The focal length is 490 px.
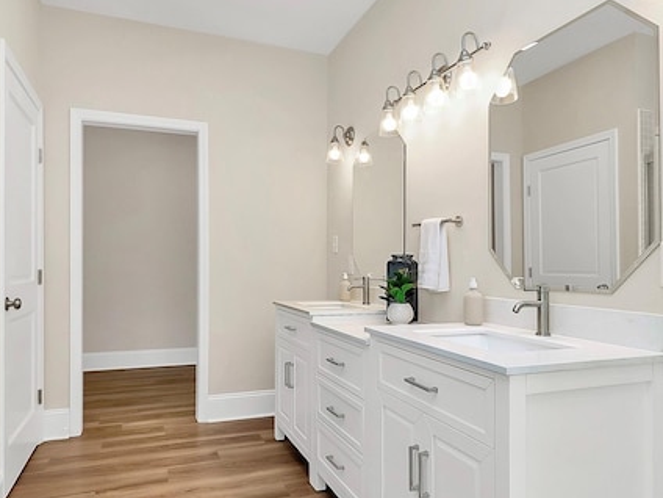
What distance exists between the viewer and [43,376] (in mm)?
2937

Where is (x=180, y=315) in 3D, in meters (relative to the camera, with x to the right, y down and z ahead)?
(-1.64, 0.72, 5.24)

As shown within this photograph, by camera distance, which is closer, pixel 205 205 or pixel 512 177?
pixel 512 177

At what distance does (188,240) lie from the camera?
5255 millimetres

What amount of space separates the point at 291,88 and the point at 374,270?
1.57 metres

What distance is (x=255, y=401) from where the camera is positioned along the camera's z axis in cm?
345

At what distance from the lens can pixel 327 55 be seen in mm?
3736

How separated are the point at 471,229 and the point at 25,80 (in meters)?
2.36

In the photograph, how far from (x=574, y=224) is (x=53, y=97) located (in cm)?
302

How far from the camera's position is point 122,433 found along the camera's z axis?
3.07m

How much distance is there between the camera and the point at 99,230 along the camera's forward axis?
4931mm

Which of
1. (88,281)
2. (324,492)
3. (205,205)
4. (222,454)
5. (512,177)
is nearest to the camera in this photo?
(512,177)

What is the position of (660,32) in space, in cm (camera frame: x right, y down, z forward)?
(92, -60, 140)

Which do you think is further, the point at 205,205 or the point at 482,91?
the point at 205,205

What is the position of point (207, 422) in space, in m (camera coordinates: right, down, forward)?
(-0.85, 1.19, 3.29)

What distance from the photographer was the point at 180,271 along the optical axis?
5258mm

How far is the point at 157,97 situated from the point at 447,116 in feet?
6.59

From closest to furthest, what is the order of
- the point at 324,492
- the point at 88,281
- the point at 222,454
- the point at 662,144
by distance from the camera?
the point at 662,144
the point at 324,492
the point at 222,454
the point at 88,281

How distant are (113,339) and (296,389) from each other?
3071 mm

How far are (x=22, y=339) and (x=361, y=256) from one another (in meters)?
1.96

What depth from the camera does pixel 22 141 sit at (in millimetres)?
2557

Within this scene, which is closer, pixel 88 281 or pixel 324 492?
pixel 324 492

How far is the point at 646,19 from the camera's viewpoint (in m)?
1.44
